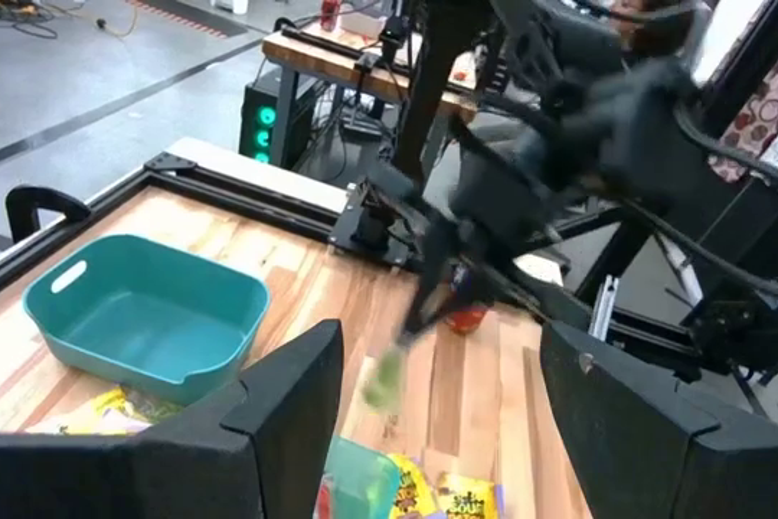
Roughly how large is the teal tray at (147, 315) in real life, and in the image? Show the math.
True size ≈ 21.6 cm
Edge pixels: (39, 278), (249, 351)
Apparent size = √((249 − 39)² + (351 − 278)²) = 222 px
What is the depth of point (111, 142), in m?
2.436
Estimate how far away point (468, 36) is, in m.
0.545
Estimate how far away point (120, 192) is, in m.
0.685
